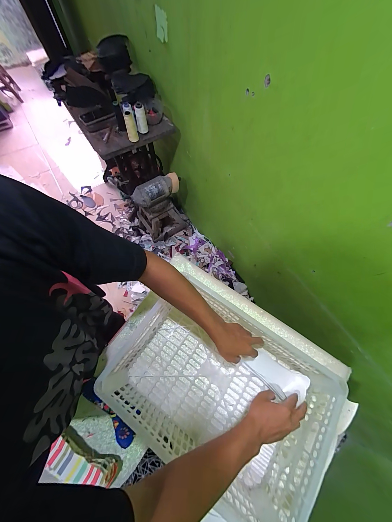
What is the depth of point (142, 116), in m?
0.84
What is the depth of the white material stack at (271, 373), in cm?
49.8
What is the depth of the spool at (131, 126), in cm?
84.3
